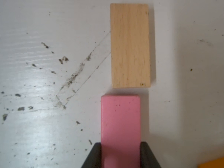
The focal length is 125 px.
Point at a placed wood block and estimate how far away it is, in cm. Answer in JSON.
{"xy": [130, 45], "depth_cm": 9.3}
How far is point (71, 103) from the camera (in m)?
0.104
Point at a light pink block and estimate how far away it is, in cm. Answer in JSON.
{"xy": [120, 124], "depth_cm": 8.8}
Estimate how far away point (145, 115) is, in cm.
10.9
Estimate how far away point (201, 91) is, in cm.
11.3
